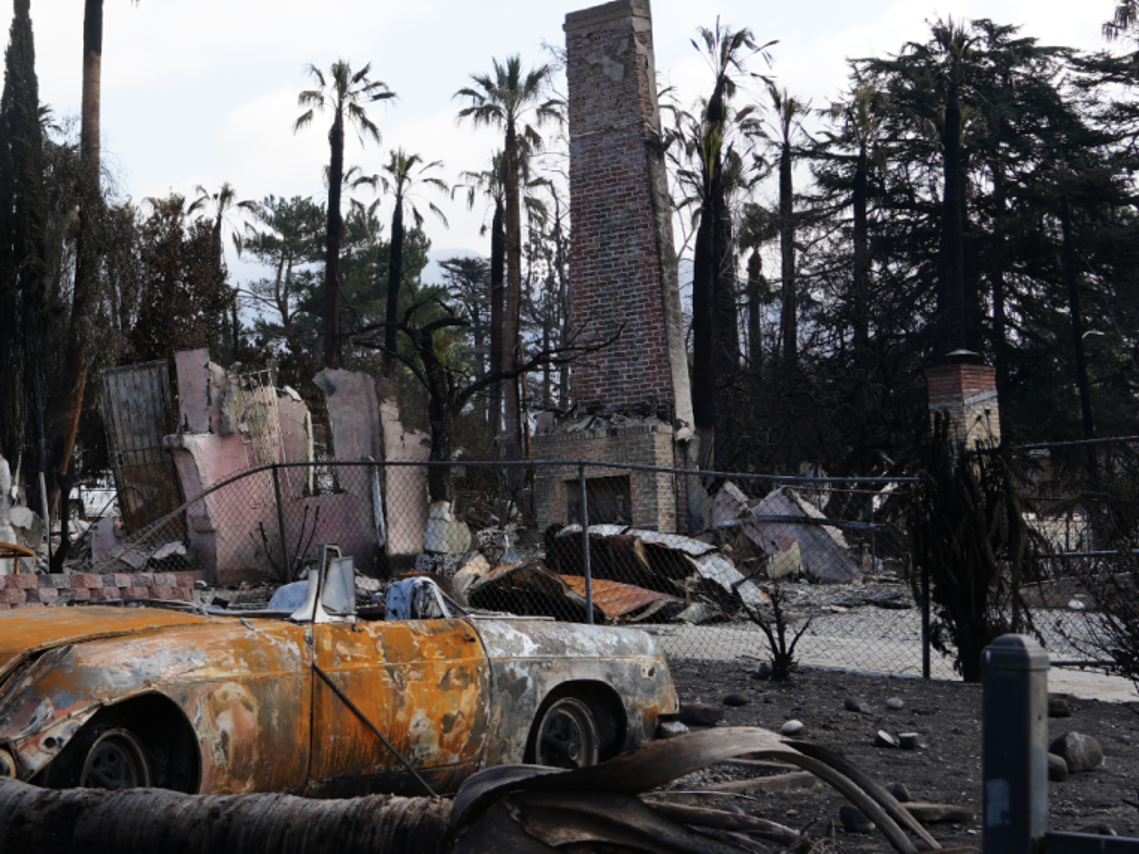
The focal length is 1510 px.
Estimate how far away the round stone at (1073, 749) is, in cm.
782.8
